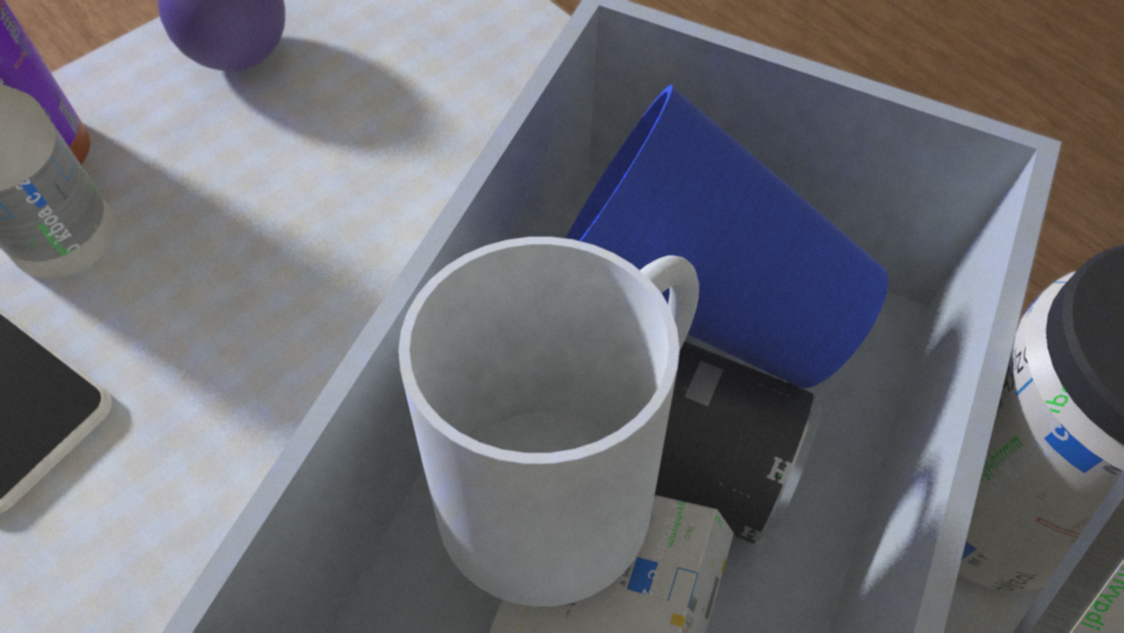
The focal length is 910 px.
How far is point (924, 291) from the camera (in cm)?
44.4
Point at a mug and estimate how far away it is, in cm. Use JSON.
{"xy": [544, 387], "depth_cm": 34.0}
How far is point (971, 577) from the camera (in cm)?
37.8
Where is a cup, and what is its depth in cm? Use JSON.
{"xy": [736, 244], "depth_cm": 32.5}
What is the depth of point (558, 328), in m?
0.311
